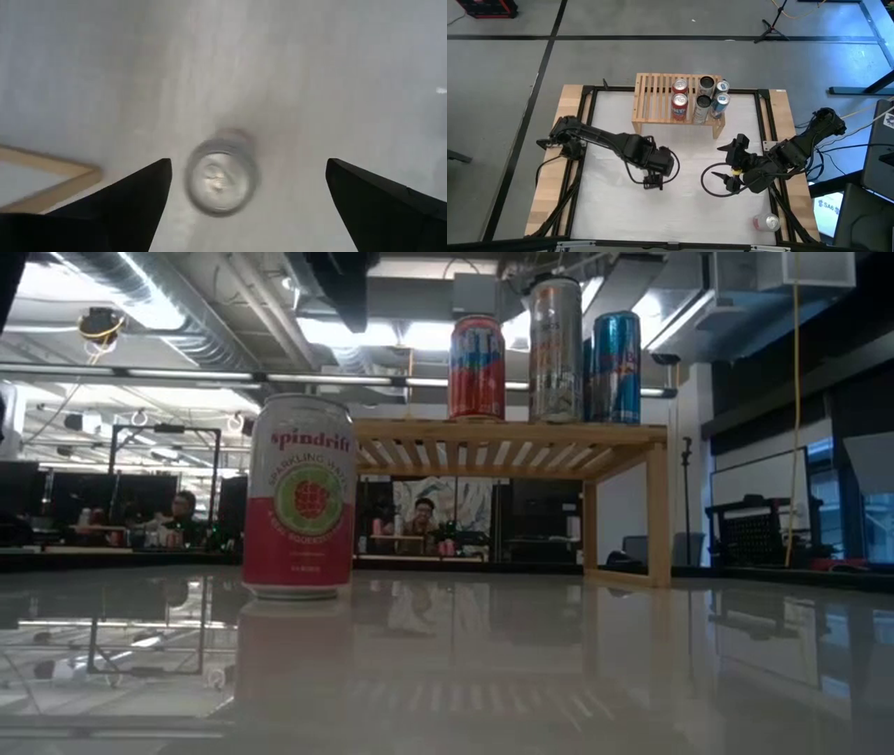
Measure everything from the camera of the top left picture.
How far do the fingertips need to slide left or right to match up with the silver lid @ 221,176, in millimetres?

Looks like 14 millimetres to the left.

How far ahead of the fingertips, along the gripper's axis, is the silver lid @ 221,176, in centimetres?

6.8 centimetres along the approach axis.

